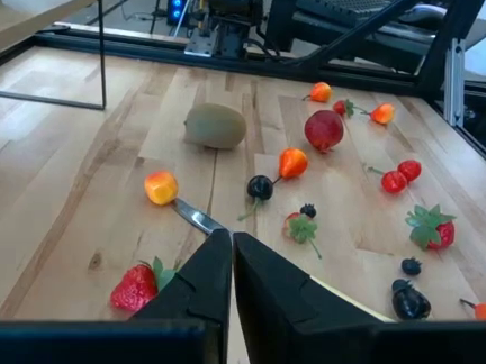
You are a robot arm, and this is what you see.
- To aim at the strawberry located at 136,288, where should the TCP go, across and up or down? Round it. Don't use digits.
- Left: five centimetres, down: nine centimetres
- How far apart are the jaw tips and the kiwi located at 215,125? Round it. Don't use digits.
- Thirty-two centimetres
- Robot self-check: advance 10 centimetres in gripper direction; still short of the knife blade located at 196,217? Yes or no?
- Yes
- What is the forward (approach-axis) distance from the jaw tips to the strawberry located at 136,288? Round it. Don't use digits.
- Ten centimetres
